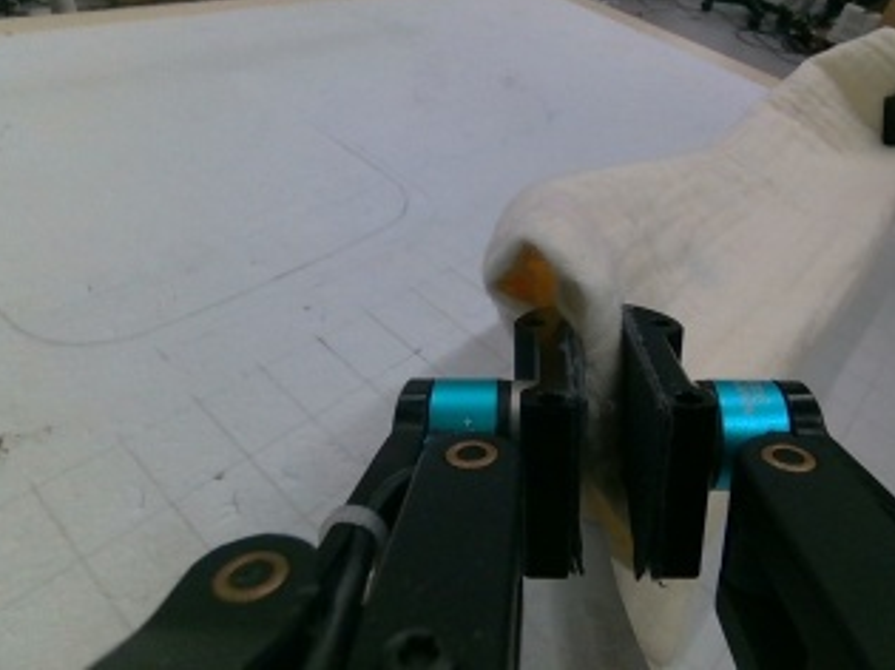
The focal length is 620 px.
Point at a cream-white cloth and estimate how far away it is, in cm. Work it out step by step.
Location: (725, 237)
Edge pixels: (624, 168), (814, 339)
Apparent size = √((814 - 624)² + (339 - 168)²) = 256 px
True size ≈ 7.6 cm
Depth = focal length × true size / apparent size = 620 × 7.6 / 256 = 18.4 cm
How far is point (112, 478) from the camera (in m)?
0.15
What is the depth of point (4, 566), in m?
0.13
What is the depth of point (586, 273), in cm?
10.9
